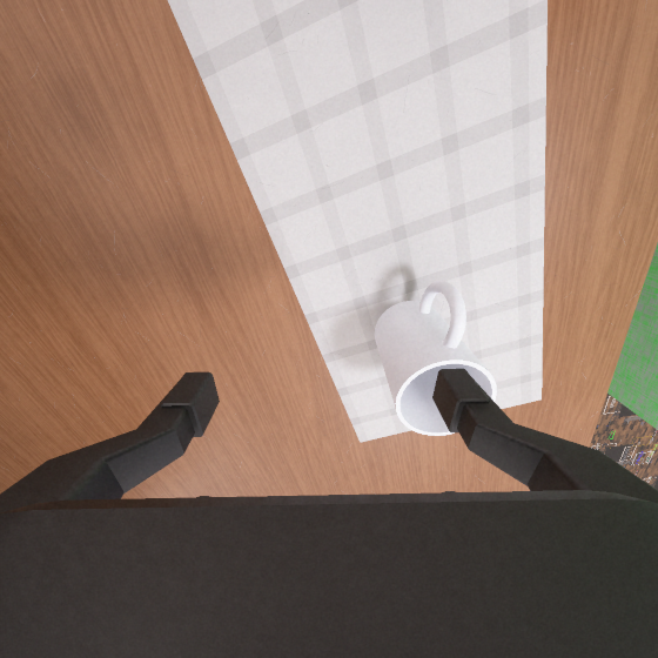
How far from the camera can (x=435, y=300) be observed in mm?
271

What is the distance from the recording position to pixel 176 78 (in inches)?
7.60

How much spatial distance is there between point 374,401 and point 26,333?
39.4 cm

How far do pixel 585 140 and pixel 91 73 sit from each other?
37.2 centimetres

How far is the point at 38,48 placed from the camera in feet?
0.61

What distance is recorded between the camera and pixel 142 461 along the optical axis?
0.219 feet

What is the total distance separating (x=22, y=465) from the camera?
0.39 m

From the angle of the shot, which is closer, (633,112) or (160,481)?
(633,112)

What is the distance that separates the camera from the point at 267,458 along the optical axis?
0.38 metres

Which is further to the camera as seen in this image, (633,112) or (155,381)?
(155,381)

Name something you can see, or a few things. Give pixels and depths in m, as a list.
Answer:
- mug (424, 349): 0.195 m

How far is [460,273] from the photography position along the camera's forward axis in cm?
25.8

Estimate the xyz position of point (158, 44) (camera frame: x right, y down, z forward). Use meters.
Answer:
(-0.117, -0.196, 0.185)

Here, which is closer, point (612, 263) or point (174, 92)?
point (174, 92)

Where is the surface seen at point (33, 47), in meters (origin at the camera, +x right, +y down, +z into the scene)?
(-0.204, -0.194, 0.186)

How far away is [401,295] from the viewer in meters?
0.27

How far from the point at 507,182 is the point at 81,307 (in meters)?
0.42

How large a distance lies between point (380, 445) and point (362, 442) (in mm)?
26
